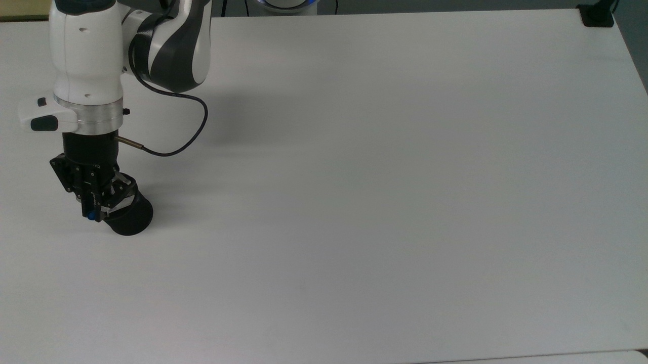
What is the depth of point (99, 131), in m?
0.63
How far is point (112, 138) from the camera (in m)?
0.67
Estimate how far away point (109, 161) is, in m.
0.67
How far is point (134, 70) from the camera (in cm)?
65.3
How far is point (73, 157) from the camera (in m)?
0.65
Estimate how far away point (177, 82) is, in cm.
64.8
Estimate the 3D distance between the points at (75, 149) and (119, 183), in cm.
8.4
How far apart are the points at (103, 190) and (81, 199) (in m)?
0.05
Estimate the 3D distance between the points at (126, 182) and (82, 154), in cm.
7.7
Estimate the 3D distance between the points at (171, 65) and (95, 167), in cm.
20.3
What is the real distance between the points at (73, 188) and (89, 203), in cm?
3.7
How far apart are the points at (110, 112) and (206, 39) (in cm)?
17.0
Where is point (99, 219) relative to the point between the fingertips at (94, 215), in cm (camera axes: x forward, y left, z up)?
-1.2, -1.5, -0.6
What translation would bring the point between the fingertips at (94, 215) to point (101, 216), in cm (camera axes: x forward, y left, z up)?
-1.3, -1.8, -0.1
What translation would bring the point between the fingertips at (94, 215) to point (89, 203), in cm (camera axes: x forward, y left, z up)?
-0.8, 0.5, 2.1
